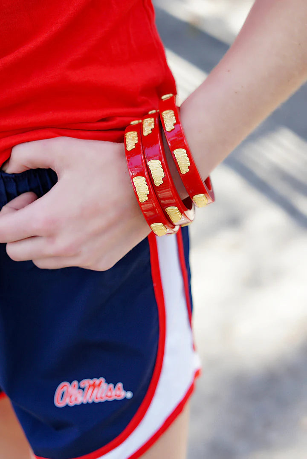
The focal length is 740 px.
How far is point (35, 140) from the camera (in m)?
0.43
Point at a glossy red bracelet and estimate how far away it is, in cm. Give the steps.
Location: (144, 182)
Endpoints: (127, 126), (161, 235)
Apparent size = √((161 - 127)² + (235 - 126)²) = 114 px
Actual size ≈ 6.5 cm
Distance from the camera = focal length · actual size / apparent size = 740 · 6.5 / 114 = 42.2 cm
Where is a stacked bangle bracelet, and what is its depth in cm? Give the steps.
Location: (159, 172)
Endpoints: (151, 110), (175, 232)
Apparent size = √((175 - 151)² + (232 - 110)²) = 124 px
Actual size ≈ 7.1 cm
Distance from the camera = focal length · actual size / apparent size = 740 · 7.1 / 124 = 42.4 cm
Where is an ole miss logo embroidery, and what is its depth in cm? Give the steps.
Location: (89, 392)
Endpoints: (54, 394), (131, 392)
Apparent size = √((131 - 54)² + (394 - 392)²) = 77 px
Actual size ≈ 4.9 cm
Distance from the camera = focal length · actual size / apparent size = 740 · 4.9 / 77 = 47.1 cm
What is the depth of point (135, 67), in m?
0.45
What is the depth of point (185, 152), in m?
0.41
